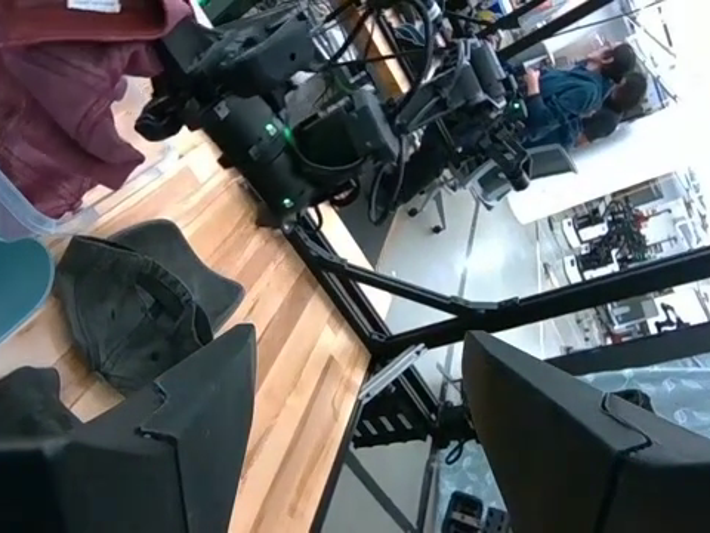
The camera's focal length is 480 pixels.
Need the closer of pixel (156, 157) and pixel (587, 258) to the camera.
Pixel (156, 157).

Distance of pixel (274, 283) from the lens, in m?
0.77 m.

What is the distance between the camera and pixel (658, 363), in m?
2.75 m.

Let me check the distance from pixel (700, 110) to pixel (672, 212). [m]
0.97 m.

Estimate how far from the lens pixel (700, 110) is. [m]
4.64 m.

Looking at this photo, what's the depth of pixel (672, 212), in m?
4.82 m.

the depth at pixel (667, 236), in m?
4.79 m.

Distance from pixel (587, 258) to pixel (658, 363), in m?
2.52 m.

